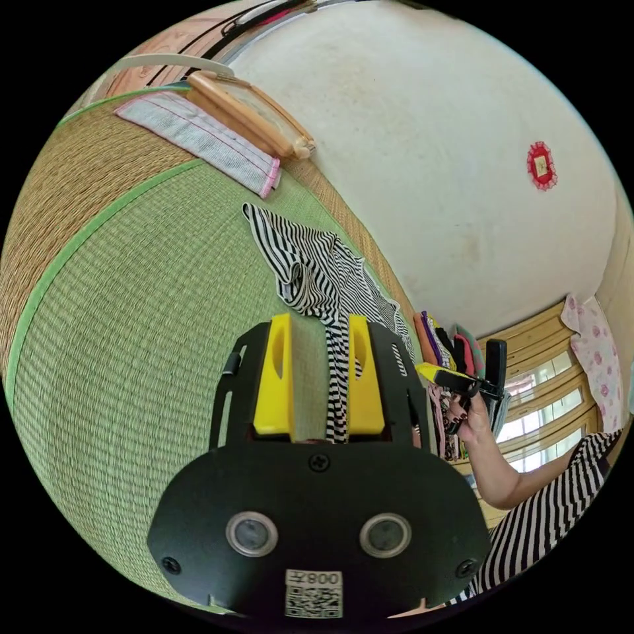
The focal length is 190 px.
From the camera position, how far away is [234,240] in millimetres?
231

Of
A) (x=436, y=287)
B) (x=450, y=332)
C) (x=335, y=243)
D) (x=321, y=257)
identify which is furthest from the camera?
(x=450, y=332)

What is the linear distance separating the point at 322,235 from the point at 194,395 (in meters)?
0.44

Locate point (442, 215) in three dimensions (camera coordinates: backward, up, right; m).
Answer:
(-0.745, 0.551, 0.646)

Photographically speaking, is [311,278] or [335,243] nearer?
[311,278]

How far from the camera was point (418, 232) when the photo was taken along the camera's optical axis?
2.830ft

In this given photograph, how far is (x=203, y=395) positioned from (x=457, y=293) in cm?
159.0

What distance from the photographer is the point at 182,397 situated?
12.9 cm

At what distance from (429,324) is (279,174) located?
1164 millimetres

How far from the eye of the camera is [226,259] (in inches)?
8.41

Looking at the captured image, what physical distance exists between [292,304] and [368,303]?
0.32 m

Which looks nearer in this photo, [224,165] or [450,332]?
[224,165]

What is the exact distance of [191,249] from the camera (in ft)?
0.57

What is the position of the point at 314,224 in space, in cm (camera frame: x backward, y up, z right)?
(-45.2, 25.4, -1.1)

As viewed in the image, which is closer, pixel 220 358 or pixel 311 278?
pixel 220 358

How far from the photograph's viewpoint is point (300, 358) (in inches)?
10.30

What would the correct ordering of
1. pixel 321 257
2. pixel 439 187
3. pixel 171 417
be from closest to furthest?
1. pixel 171 417
2. pixel 321 257
3. pixel 439 187

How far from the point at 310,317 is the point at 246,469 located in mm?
274

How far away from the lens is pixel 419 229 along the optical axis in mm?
845

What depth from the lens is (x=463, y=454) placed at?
706 millimetres

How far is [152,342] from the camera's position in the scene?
0.12 m

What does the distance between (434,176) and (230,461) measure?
1060 millimetres

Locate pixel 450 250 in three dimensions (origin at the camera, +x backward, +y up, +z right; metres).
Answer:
(-0.906, 0.427, 0.796)
